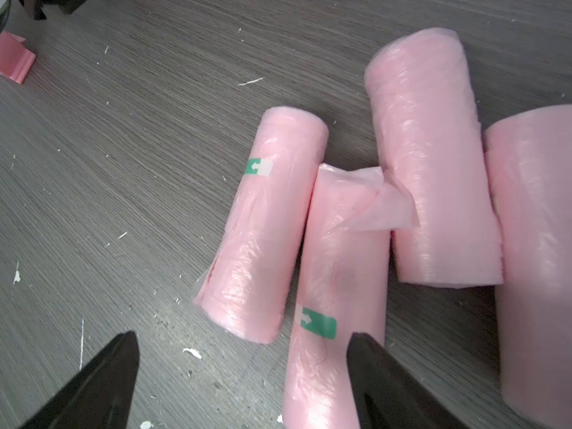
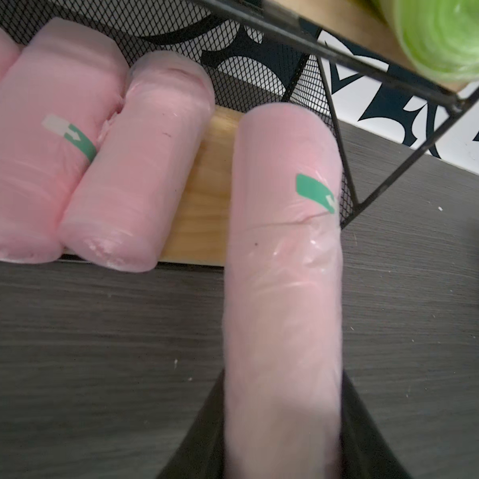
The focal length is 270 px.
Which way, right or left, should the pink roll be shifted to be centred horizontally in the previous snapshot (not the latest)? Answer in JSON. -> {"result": "left"}
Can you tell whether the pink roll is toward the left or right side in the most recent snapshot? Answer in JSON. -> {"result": "left"}
